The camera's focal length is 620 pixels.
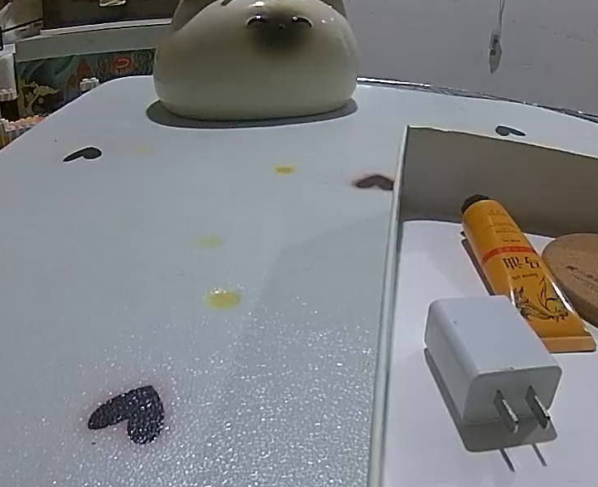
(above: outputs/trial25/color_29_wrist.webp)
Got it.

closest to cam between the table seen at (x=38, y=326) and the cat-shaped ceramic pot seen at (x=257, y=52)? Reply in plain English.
In the comparison between the table seen at (x=38, y=326) and the cat-shaped ceramic pot seen at (x=257, y=52), the closer to the camera is the table.
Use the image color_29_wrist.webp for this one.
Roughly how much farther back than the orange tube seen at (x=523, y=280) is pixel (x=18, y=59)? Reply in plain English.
The depth gap between the orange tube seen at (x=523, y=280) and the farther pixel (x=18, y=59) is 78.2 centimetres.
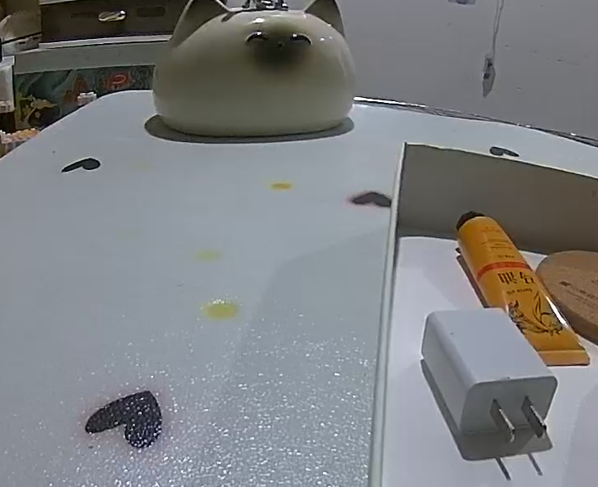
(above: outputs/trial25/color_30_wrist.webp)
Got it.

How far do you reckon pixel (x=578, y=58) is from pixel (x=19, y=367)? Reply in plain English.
The vector from pixel (x=578, y=58) to pixel (x=19, y=367) has a length of 125.2 centimetres.
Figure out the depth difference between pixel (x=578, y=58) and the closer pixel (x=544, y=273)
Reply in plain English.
Along the viewing axis, pixel (x=578, y=58) lies beyond pixel (x=544, y=273) by 87.7 centimetres.
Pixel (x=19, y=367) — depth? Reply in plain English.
In camera coordinates, pixel (x=19, y=367) has a depth of 23.2 centimetres.
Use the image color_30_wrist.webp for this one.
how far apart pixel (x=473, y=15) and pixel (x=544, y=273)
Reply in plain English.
A string stretched from pixel (x=473, y=15) to pixel (x=544, y=273) would measure 104.0 centimetres.
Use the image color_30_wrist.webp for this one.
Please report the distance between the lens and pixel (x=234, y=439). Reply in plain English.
The camera sees pixel (x=234, y=439) at a depth of 20.0 centimetres.
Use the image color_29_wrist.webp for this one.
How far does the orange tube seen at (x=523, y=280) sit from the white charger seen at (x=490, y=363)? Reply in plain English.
Taking depth into account, the white charger seen at (x=490, y=363) and the orange tube seen at (x=523, y=280) are 8.4 centimetres apart.
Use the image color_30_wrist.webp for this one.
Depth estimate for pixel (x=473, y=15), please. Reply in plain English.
The camera's distance to pixel (x=473, y=15) comes out to 118.7 centimetres.
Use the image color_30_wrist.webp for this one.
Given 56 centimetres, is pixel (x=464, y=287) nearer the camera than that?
yes
